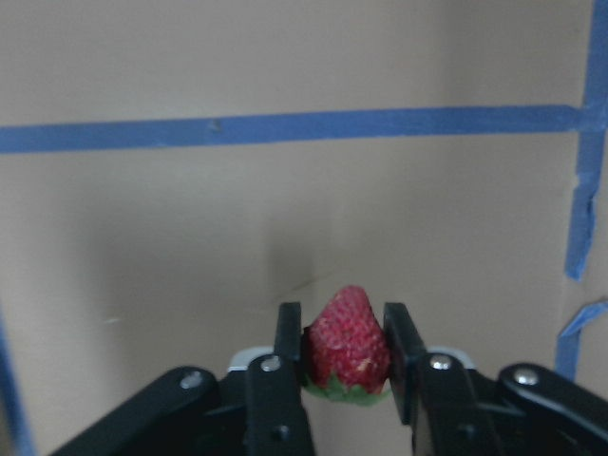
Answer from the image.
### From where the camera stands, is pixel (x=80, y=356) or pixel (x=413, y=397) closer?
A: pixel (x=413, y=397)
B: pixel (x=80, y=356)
A

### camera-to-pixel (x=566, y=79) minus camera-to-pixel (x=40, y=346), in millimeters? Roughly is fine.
-23mm

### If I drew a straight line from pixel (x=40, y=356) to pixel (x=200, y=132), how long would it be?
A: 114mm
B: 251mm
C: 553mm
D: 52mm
A

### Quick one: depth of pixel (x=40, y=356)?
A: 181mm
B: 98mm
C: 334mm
A

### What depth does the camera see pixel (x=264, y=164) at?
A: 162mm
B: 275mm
A

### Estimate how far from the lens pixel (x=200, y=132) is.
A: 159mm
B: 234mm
A

